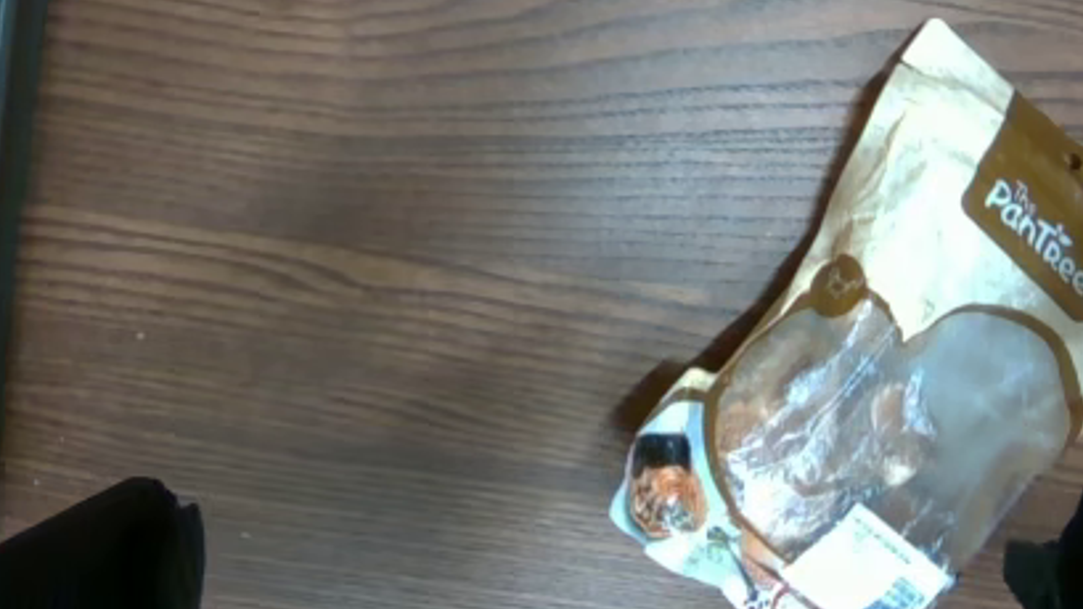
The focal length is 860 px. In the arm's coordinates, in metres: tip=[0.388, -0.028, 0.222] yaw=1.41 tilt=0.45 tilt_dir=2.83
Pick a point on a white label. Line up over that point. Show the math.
White label: pixel (859, 573)
Where the gripper would land: (559, 310)
Gap right in the image ≈ 0.108 m
Gap up in the image ≈ -0.090 m
Image right, in the arm's axes = (cos(yaw), sin(yaw)) = (cos(1.41), sin(1.41)) = (0.160, 0.987)
Image up, in the arm's axes = (-sin(yaw), cos(yaw)) = (-0.987, 0.160)
Move = gap right · image right + gap up · image up = 0.108 · (0.160, 0.987) + (-0.090) · (-0.987, 0.160) = (0.106, 0.092) m
Goal = tip + move = (0.388, -0.028) + (0.106, 0.092) = (0.494, 0.064) m
Length of the move = √(0.106² + 0.092²) = 0.140 m
Lined up to begin with (within 0.02 m)? 0.140 ≥ 0.02, so no
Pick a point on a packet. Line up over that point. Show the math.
Packet: pixel (1007, 287)
Where the gripper would land: (559, 310)
Gap right in the image ≈ 0.160 m
Gap up in the image ≈ 0.013 m
Image right, in the arm's axes = (cos(yaw), sin(yaw)) = (cos(1.41), sin(1.41)) = (0.160, 0.987)
Image up, in the arm's axes = (-sin(yaw), cos(yaw)) = (-0.987, 0.160)
Move = gap right · image right + gap up · image up = 0.160 · (0.160, 0.987) + 0.013 · (-0.987, 0.160) = (0.013, 0.160) m
Goal = tip + move = (0.388, -0.028) + (0.013, 0.160) = (0.401, 0.132) m
Length of the move = √(0.013² + 0.160²) = 0.161 m
Lined up to begin with (within 0.02 m)? 0.161 ≥ 0.02, so no
